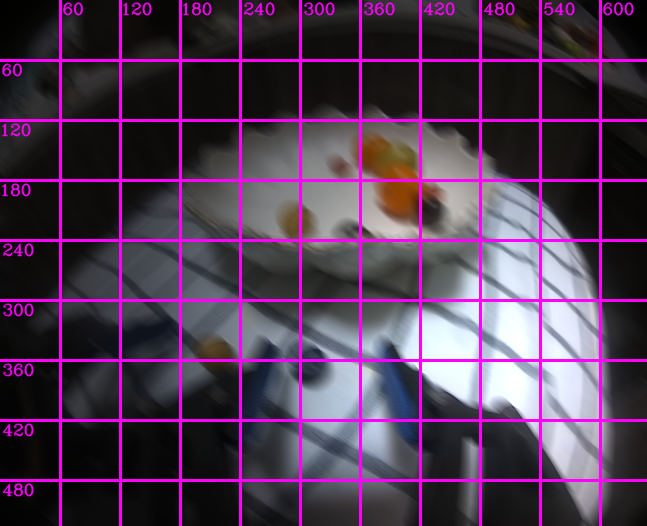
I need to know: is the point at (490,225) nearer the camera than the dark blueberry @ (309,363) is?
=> No
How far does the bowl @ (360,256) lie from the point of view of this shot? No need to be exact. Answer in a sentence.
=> The camera is separated from the bowl @ (360,256) by 5 inches.
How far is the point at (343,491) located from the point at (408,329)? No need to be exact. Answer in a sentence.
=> The distance from the point at (343,491) to the point at (408,329) is 4 inches.
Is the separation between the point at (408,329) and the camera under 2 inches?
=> No
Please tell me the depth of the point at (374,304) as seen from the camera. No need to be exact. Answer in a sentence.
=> From where the picture was taken, the point at (374,304) is about 7 inches away.
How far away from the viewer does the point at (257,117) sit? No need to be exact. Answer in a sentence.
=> Measured from the camera, the point at (257,117) is 32 inches away.
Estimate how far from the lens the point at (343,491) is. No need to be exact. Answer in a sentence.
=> Measured from the camera, the point at (343,491) is 4 inches away.
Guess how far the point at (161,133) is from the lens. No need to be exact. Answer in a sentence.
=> The distance between the lens and the point at (161,133) is 26 inches.
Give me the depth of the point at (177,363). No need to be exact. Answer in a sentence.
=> The point at (177,363) has a depth from the camera of 6 inches.
